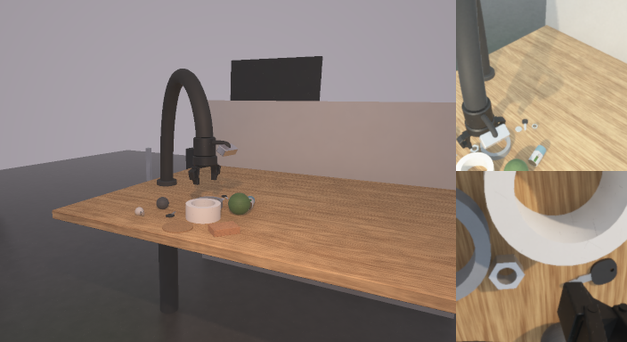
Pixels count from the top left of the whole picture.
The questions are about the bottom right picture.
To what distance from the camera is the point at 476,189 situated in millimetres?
199

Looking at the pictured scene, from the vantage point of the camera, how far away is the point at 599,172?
21.2 centimetres

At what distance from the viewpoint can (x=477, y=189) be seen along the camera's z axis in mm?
200

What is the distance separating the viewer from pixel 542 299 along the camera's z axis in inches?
10.39

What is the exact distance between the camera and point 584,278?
0.844 feet

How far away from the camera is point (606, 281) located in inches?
10.40

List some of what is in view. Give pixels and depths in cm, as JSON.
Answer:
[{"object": "key", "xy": [599, 273], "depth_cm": 25.7}, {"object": "nut", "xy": [506, 279], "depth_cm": 23.7}]

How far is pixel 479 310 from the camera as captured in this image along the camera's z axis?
25.7cm
